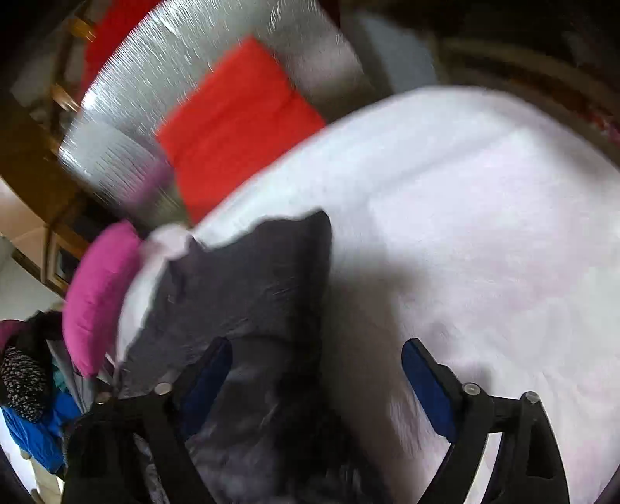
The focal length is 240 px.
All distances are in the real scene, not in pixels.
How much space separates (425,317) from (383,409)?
0.198ft

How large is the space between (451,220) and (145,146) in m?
0.852

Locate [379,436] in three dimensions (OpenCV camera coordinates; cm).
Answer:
(3.8, 9.6, 11.0)

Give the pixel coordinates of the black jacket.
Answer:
[248, 295]

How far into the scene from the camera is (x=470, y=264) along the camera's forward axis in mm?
128

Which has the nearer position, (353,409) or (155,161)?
(353,409)

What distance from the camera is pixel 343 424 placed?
125 millimetres

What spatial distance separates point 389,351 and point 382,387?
23 mm

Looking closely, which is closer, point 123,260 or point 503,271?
point 503,271

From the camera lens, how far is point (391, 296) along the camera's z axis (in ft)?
0.502

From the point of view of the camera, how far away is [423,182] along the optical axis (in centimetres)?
18.2

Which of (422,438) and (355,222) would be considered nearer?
(422,438)

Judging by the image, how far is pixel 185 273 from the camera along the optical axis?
0.325 meters

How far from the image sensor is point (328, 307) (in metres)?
0.178

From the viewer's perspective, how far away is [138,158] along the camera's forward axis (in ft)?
1.907

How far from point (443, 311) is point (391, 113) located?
11.71 inches

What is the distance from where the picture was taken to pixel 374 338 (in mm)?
146

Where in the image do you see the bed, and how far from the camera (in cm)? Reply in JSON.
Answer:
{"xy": [465, 217], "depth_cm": 14.3}

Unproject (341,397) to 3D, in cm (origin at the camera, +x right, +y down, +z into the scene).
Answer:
(1.7, 8.1, 13.7)
